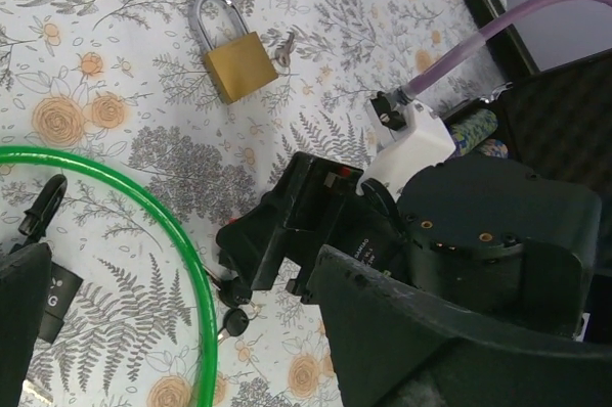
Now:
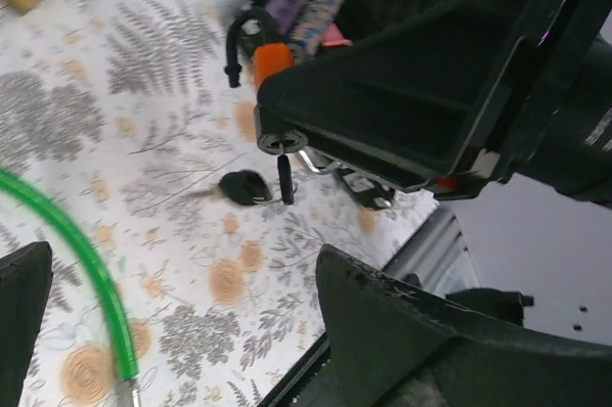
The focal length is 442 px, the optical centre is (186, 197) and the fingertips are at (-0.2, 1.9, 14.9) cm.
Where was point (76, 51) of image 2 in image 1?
[254, 141]
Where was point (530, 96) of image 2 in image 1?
out of view
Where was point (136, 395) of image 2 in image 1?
out of view
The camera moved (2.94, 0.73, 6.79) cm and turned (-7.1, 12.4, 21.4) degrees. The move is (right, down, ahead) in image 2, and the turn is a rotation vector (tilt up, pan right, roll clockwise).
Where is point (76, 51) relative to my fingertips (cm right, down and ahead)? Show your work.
Same point in image 1: (254, 141)
Lens distortion: small
With the camera's turn undone = (254, 141) rotated by (7.1, -12.4, -21.4) degrees = (124, 82)
Disparity in x = 124 - 76 = 48 px
Pixels from centre = 124 - 186 = -62 px
Depth = (focal length * move right - pixels from centre * move ahead) / disparity = (442 * 2.94 - (-62) * 6.79) / 48 = (1299.48 - (-420.98)) / 48 = 1720.46 / 48 = 35.8 cm
Right of the camera = (x - centre x) * depth / focal length = (76 - 186) * 35.8 / 442 = -8.9 cm
Down from the camera = (y - centre y) * depth / focal length = (51 - 197) * 35.8 / 442 = -11.8 cm
From the fingertips = (right, down, depth) - fingertips = (-8.9, -11.8, 35.8) - (-0.2, 1.9, 14.9) = (-8.7, -13.7, 20.9) cm
Between the fingers? no
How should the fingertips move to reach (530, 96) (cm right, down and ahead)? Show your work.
Same point in image 1: out of view, so can't triangulate
Estimated depth ~ 15.0 cm
Right of the camera ~ 11.9 cm
Down from the camera ~ -3.5 cm
From the fingertips = (right, down, depth) - fingertips = (11.9, -3.5, 15.0) - (-0.2, 1.9, 14.9) = (12.1, -5.4, 0.1) cm
Between the fingers? no
